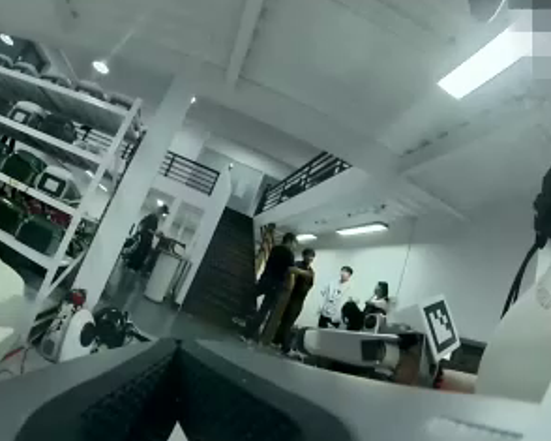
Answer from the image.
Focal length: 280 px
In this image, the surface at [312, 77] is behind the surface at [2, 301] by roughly 1.40 m.
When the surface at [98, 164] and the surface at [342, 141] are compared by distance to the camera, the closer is the surface at [98, 164].
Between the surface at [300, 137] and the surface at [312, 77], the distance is 0.60 m.
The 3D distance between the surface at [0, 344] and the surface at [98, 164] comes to 1.36 m.
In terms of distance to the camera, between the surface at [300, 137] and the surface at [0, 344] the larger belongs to the surface at [300, 137].
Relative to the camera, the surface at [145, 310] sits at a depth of 3.23 m.
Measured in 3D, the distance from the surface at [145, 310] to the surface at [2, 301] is 2.36 m.
